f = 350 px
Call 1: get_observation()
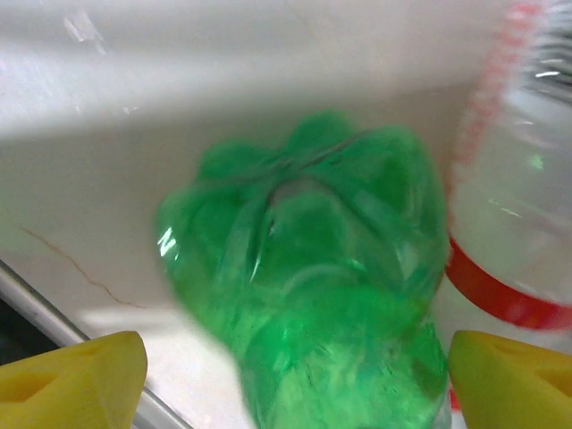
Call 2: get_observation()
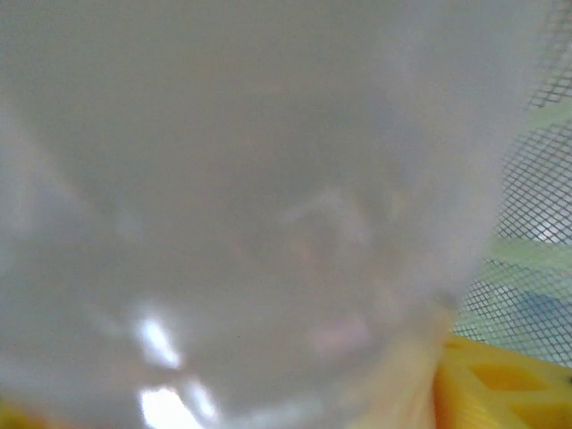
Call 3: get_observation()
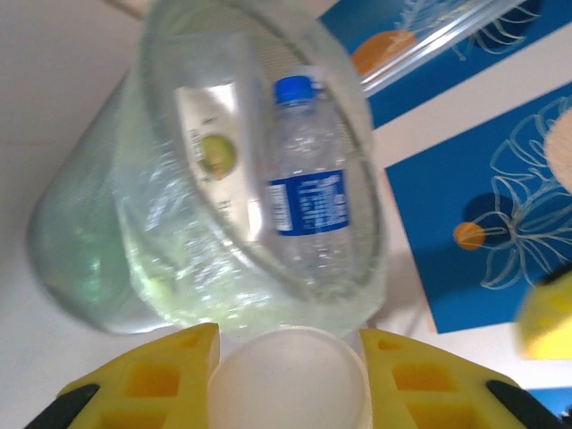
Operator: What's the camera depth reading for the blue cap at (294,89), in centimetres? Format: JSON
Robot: {"answer_cm": 25.1}
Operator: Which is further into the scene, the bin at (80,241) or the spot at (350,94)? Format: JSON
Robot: {"answer": "spot at (350,94)"}
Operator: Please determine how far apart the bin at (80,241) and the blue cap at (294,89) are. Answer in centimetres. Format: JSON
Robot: {"answer_cm": 22.6}
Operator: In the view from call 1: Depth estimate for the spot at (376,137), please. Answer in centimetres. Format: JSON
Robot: {"answer_cm": 10.4}
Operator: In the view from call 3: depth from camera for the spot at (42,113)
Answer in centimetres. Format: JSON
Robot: {"answer_cm": 41.9}
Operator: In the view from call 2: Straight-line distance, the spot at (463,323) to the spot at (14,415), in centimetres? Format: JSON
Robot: {"answer_cm": 32.4}
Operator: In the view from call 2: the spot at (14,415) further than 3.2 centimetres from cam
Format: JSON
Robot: {"answer": true}
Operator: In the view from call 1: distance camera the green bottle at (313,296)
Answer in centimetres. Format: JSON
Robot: {"answer_cm": 9.4}
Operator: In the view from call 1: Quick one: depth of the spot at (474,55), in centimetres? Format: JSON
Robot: {"answer_cm": 9.5}
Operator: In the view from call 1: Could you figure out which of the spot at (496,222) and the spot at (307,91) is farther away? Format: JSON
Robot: {"answer": "spot at (496,222)"}
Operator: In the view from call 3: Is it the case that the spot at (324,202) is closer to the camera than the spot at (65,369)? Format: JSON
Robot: {"answer": true}
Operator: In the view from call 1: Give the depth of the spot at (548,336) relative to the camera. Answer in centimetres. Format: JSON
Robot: {"answer_cm": 15.3}
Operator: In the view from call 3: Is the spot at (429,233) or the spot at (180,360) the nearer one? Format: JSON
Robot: {"answer": "spot at (180,360)"}
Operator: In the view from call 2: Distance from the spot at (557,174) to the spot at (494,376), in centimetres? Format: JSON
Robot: {"answer_cm": 29.7}
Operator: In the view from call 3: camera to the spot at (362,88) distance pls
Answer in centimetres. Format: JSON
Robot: {"answer_cm": 38.3}
